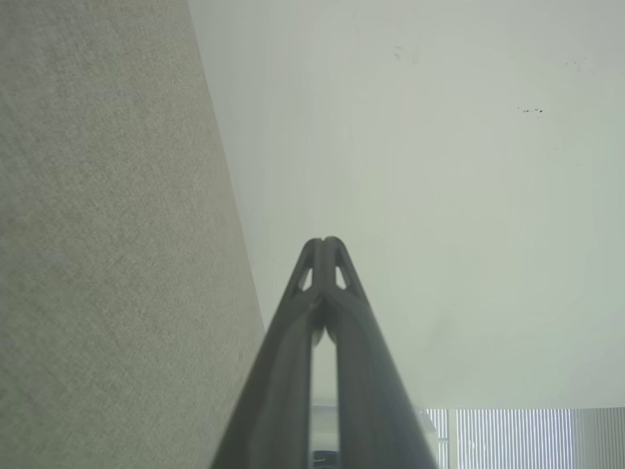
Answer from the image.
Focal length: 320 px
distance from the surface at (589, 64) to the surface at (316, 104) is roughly 0.44 m
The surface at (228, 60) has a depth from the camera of 0.54 m.
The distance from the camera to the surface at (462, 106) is 0.51 m.
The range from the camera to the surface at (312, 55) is 0.52 m.
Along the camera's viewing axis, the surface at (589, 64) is 0.45 m out.
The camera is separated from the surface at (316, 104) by 0.55 m.
